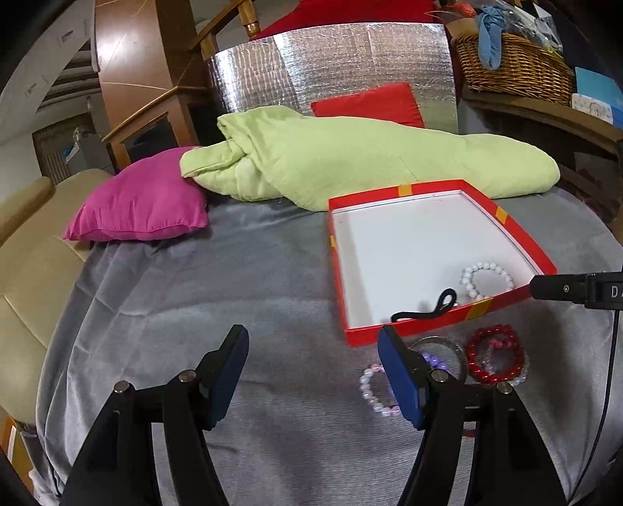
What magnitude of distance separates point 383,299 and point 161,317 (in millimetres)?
312

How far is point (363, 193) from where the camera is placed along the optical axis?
39.0cm

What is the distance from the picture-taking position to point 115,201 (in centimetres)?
38.5

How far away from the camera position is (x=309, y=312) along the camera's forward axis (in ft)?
0.855

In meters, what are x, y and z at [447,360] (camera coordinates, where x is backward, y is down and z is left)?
(-0.175, 0.082, -0.121)

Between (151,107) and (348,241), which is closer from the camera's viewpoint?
(348,241)

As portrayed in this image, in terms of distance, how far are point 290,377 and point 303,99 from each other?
971 mm

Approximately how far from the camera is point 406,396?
2.90 inches

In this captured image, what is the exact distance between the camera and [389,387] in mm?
174

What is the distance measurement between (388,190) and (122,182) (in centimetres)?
58.8

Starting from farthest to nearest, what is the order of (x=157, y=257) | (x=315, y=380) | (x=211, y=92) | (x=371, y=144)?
(x=211, y=92)
(x=157, y=257)
(x=371, y=144)
(x=315, y=380)

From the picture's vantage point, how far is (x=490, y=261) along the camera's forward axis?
9.36 inches

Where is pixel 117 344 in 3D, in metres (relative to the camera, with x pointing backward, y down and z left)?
(-0.282, 0.128, 0.321)

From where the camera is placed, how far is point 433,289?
237 mm

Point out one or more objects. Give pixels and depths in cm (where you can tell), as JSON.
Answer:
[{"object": "clear bangle", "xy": [447, 346]}, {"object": "pale pink bead bracelet", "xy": [373, 389]}, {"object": "shallow red box", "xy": [408, 329], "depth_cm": 20.0}, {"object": "white bead bracelet", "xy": [486, 278]}, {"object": "red cushion", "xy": [369, 105], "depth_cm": 73.1}, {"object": "silver foil panel", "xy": [330, 66], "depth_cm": 69.0}]

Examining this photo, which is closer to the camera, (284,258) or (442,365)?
(442,365)

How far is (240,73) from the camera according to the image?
0.708 m

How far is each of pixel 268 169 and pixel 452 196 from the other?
336 millimetres
